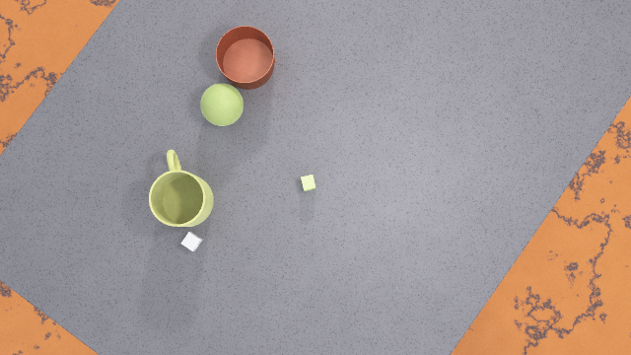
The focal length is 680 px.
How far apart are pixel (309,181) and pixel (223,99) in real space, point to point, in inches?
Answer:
7.2 in
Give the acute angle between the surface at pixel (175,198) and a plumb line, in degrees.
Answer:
90 degrees
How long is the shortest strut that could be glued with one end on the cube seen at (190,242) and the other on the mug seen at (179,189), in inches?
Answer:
0.3 in
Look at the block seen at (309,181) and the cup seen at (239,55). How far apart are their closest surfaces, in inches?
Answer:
6.3 in
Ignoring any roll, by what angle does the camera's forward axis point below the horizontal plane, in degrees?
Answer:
85 degrees
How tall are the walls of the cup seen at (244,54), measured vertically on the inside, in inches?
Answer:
2.3 in
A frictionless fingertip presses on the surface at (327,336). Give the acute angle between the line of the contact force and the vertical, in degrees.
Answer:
0 degrees
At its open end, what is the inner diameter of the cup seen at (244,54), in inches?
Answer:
3.4 in
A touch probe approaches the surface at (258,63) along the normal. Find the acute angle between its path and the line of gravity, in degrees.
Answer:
0 degrees
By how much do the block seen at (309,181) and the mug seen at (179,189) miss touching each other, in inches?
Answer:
5.6 in
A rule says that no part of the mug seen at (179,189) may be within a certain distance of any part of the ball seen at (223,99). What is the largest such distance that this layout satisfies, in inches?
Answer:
2.7 in
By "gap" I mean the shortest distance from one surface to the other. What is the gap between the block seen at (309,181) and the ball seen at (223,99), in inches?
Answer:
5.3 in
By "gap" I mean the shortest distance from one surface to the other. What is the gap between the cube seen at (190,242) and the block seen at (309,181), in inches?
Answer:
7.0 in
